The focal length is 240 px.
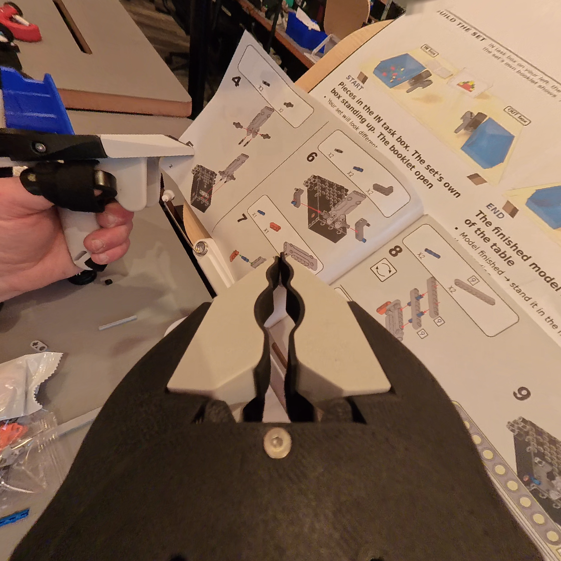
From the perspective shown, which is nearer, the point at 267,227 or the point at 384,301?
the point at 384,301

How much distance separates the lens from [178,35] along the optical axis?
8.626 ft

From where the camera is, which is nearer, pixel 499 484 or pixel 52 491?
pixel 499 484

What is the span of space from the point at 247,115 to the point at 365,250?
141 millimetres

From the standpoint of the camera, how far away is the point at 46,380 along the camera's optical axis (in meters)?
0.24

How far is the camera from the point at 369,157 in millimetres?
150

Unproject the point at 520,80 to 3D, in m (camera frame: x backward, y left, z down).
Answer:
(-0.145, -0.148, -0.123)

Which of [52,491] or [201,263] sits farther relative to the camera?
[52,491]

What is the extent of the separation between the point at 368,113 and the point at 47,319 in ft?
1.23

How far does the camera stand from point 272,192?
167mm

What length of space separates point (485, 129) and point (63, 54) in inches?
29.17

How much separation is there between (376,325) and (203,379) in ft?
0.20

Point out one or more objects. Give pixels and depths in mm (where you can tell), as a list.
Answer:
- torn plastic parts bag [27,379]: 212 mm
- small grey rod [117,322]: 285 mm
- wire spring clip [200,246]
- propped instruction board [455,91]: 152 mm

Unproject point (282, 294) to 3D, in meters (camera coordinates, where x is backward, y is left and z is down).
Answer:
(-0.153, -0.001, 0.009)

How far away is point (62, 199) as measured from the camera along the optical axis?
0.17 m

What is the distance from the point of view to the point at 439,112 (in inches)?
6.00

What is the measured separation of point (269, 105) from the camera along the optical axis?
17.8cm

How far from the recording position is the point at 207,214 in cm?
18.8
